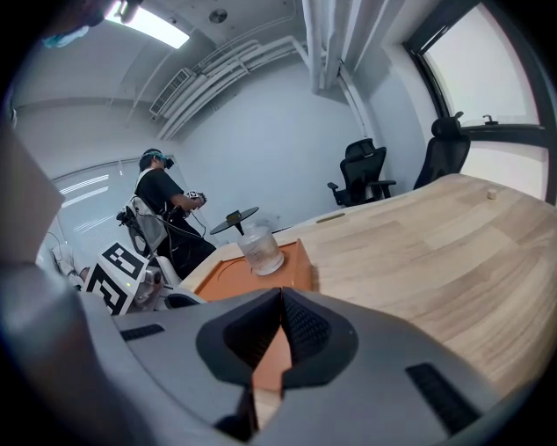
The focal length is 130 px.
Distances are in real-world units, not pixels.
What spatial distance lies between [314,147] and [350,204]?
1013 mm

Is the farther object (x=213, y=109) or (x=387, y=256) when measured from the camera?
(x=213, y=109)

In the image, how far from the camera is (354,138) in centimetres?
154.5

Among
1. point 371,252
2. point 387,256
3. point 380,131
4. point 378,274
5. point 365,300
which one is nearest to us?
point 365,300

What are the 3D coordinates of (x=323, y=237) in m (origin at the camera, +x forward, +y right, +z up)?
(0.408, 0.144, -0.045)

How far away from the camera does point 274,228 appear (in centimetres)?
240.3

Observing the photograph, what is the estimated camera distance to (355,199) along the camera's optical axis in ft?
4.264

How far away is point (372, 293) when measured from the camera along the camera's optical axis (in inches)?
6.99

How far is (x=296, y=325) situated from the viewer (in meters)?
0.079

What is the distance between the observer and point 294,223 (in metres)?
2.273

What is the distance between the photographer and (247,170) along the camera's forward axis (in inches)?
82.36

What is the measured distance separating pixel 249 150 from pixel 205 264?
1.921 m

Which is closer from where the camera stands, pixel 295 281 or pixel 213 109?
pixel 295 281

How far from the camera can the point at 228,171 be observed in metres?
2.154

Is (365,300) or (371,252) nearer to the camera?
(365,300)

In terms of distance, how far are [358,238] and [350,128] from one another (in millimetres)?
1987

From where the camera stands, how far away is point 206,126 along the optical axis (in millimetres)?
1936

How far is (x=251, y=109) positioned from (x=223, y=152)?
0.854 metres

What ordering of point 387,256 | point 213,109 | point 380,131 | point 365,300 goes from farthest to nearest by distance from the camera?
point 213,109, point 380,131, point 387,256, point 365,300

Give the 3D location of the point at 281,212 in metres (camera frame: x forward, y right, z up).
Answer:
(2.245, 0.052, 0.179)

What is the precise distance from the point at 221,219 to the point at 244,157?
1.251m

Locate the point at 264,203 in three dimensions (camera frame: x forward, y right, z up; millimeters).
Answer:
(2248, -248, 331)

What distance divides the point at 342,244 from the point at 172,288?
38.5 centimetres
